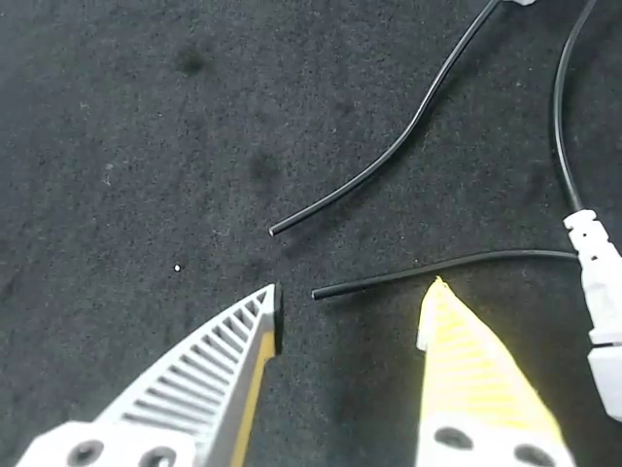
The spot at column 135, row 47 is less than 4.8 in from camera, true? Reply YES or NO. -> NO.
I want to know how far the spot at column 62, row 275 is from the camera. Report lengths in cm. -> Somewhere near 17.7 cm.
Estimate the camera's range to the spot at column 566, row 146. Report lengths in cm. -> Approximately 15.9 cm.
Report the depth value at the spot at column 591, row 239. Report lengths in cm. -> Roughly 13.3 cm from the viewpoint.
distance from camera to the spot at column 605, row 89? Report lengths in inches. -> The depth is 6.4 in.
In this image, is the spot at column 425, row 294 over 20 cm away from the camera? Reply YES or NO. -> NO.
